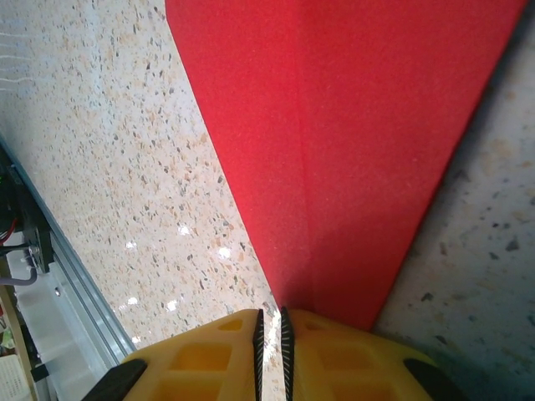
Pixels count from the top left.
How much should the claw move across and up or down to aim at the red paper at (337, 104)? Tell me briefly.
Answer:
0.5 in to the right and 2.4 in up, roughly.
What is the depth value of the red paper? Tell me briefly.
Answer:
About 2.8 in from the camera.
